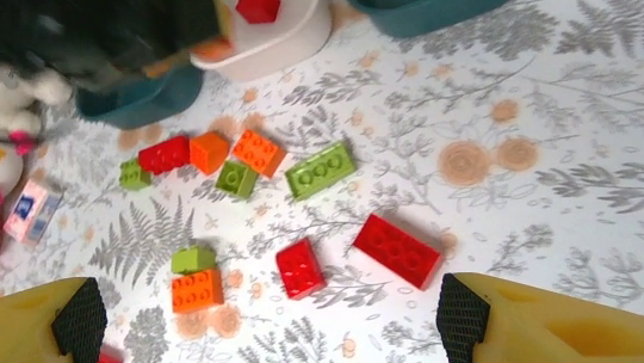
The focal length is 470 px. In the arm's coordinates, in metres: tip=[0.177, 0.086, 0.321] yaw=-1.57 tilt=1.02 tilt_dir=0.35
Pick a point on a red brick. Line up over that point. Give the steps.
Red brick: at (396, 251)
Where the gripper would land: (482, 344)
Error right in the picture ≈ -0.047 m
Error up in the picture ≈ 0.068 m
Picture right, in the arm's axes = (cos(yaw), sin(yaw)) = (cos(-1.57), sin(-1.57)) = (0.001, -1.000)
Picture up, in the arm's axes = (-sin(yaw), cos(yaw)) = (1.000, 0.001)
Move = error right * picture right + error up * picture up = -0.047 * (0.001, -1.000) + 0.068 * (1.000, 0.001) = (0.068, 0.047) m
Goal = tip + move = (0.177, 0.086) + (0.068, 0.047) = (0.245, 0.133) m
Length of the move = sqrt(0.068^2 + 0.047^2) = 0.083 m
Lined up already (within 0.02 m)? 0.083 >= 0.02, so no
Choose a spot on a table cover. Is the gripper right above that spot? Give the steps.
Table cover: at (573, 133)
Where the gripper would land: (482, 344)
Error right in the picture ≈ 0.097 m
Error up in the picture ≈ 0.143 m
Picture right, in the arm's axes = (cos(yaw), sin(yaw)) = (cos(-1.57), sin(-1.57)) = (0.001, -1.000)
Picture up, in the arm's axes = (-sin(yaw), cos(yaw)) = (1.000, 0.001)
Move = error right * picture right + error up * picture up = 0.097 * (0.001, -1.000) + 0.143 * (1.000, 0.001) = (0.143, -0.097) m
Goal = tip + move = (0.177, 0.086) + (0.143, -0.097) = (0.320, -0.011) m
Length of the move = sqrt(0.143^2 + (-0.097)^2) = 0.173 m
Lined up (within 0.02 m)? 0.173 >= 0.02, so no
